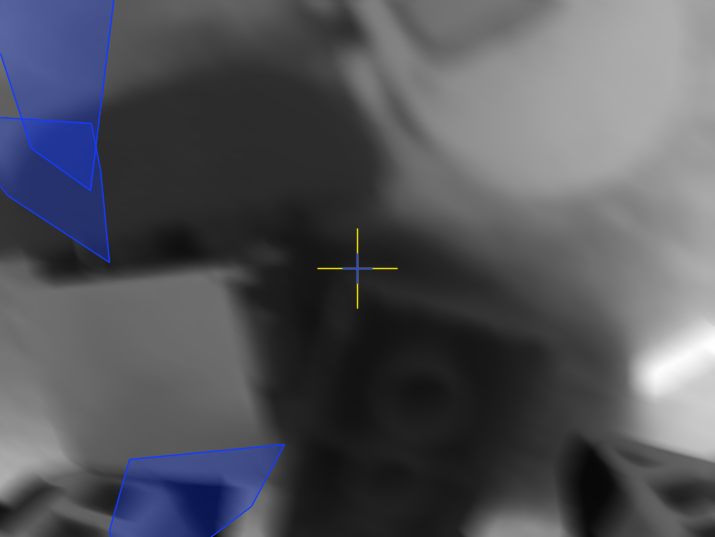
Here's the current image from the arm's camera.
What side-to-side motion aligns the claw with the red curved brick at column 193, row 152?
Left 19 millimeters.
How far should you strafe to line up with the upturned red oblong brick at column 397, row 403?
Right 6 millimeters.
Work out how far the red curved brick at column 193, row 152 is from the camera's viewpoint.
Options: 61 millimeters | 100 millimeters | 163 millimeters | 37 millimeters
61 millimeters
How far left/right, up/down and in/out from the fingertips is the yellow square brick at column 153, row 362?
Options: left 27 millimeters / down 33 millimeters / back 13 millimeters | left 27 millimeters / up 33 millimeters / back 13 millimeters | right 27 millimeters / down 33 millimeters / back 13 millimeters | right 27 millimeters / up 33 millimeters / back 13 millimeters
left 27 millimeters / up 33 millimeters / back 13 millimeters
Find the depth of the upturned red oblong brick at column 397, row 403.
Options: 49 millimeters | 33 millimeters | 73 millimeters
73 millimeters
